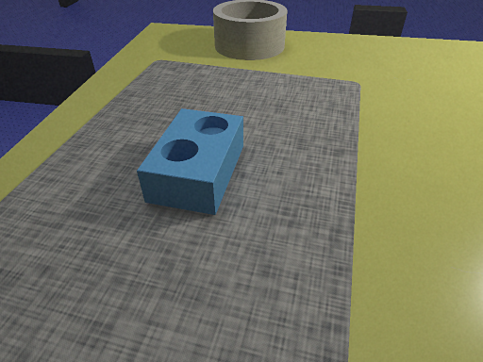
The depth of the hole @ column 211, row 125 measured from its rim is 11 millimetres.
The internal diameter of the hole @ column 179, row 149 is 28 millimetres.
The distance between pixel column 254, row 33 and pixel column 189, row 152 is 236 millimetres.
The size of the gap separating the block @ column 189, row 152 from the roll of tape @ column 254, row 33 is 190 millimetres.
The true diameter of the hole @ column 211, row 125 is 28 millimetres.
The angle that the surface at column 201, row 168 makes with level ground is 0°.
